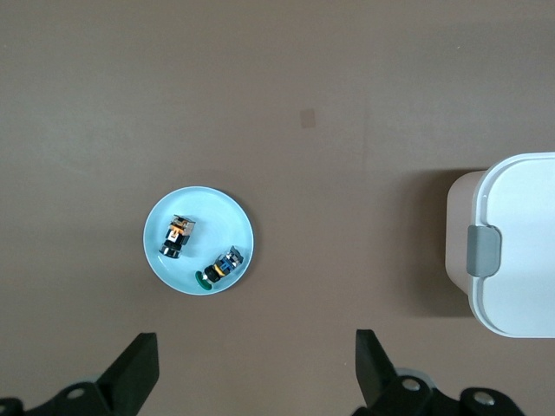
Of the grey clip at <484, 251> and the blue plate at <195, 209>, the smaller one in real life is the grey clip.
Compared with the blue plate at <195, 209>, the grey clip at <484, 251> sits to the right in the photo.
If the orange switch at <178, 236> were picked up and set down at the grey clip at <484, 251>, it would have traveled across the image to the right.
